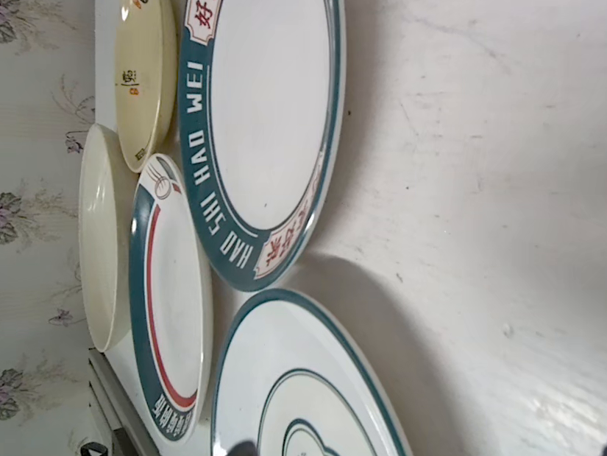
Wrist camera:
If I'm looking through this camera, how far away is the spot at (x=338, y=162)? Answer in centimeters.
~19.9cm.

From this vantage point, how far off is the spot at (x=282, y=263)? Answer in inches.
~8.1in.

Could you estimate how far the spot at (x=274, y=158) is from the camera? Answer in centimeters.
~24.8cm.

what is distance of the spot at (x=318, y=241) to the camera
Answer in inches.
~8.7in.

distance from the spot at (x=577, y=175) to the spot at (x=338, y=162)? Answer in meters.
~0.105m.

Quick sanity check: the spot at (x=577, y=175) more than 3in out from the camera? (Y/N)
Y.

